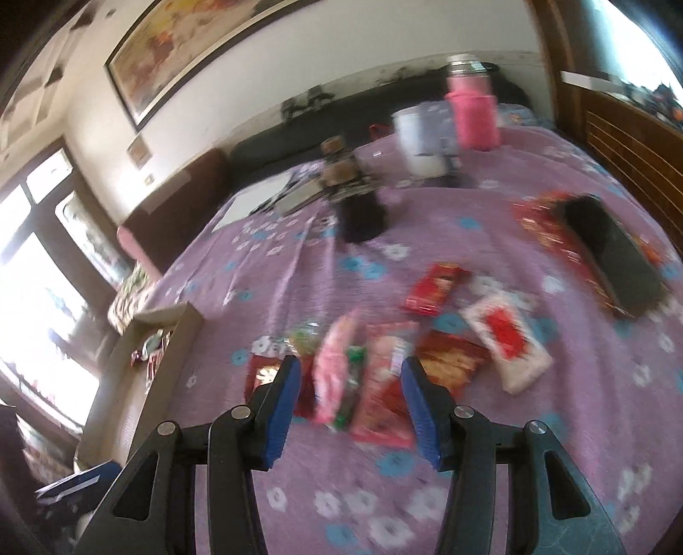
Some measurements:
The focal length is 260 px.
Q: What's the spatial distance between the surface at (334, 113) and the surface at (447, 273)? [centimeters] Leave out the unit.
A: 141.7
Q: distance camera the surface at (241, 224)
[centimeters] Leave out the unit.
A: 51.9
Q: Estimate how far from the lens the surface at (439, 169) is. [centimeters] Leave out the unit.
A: 33.9
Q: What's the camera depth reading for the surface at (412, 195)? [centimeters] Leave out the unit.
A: 31.5
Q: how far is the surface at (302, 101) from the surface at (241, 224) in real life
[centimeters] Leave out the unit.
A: 126.9
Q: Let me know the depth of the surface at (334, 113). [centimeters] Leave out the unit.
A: 121.6
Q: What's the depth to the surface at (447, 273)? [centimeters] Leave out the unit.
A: 21.0
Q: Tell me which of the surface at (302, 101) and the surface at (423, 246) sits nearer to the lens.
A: surface at (423, 246)
